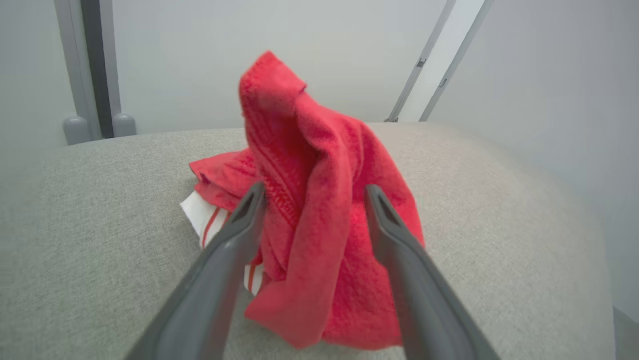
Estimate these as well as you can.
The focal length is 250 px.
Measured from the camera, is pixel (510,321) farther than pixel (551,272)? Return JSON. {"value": false}
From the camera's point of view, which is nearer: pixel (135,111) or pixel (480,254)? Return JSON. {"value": "pixel (480,254)"}
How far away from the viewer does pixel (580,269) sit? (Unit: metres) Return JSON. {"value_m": 0.30}
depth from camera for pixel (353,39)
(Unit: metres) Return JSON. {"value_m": 0.76}
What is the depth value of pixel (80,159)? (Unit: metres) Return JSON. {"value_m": 0.23}
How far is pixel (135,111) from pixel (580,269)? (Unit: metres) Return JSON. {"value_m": 0.80}
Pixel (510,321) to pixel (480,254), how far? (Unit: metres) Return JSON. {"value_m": 0.07}
